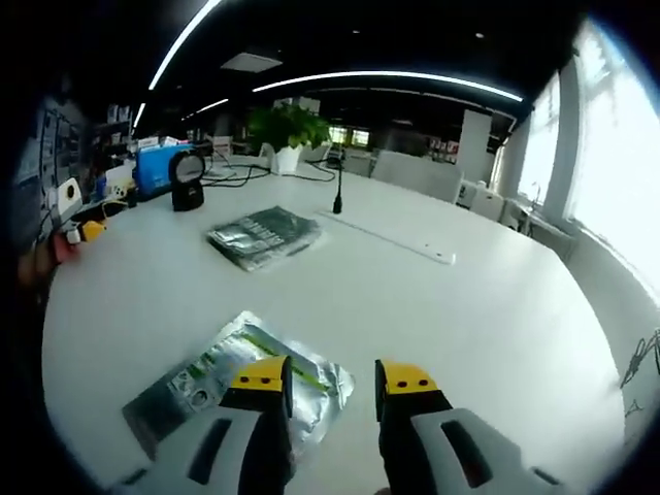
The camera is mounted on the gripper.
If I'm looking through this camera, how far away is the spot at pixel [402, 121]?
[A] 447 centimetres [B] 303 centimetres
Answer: [A]
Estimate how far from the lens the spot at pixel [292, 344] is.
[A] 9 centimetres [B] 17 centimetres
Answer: [B]
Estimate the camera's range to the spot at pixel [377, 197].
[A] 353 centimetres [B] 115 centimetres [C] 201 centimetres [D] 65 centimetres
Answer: [D]
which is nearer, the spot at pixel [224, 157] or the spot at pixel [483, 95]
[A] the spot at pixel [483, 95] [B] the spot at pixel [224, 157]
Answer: [B]
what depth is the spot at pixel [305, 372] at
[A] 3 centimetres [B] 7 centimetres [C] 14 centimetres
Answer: [C]
